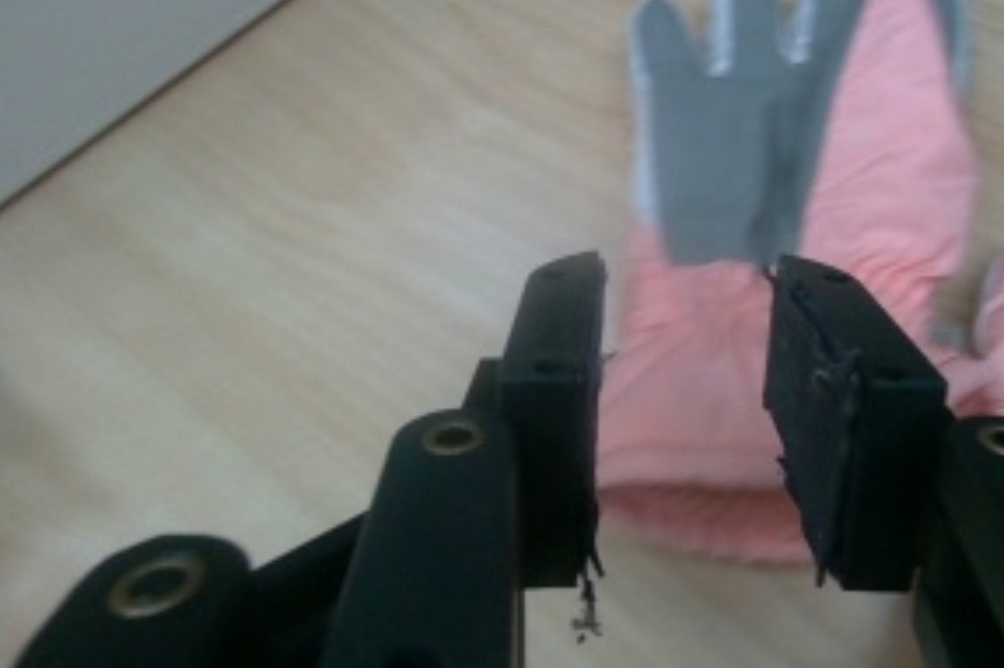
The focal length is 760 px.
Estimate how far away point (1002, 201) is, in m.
0.249
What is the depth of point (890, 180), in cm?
19.8
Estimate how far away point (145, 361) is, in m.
0.225
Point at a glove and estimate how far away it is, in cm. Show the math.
Pixel: (806, 152)
Edge pixels: (634, 231), (958, 258)
Size in pixels = √((958 − 634)² + (258 − 231)²) = 325 px
Physical size ≈ 8.5 cm
Depth = focal length × physical size / size in pixels = 760 × 8.5 / 325 = 19.9 cm
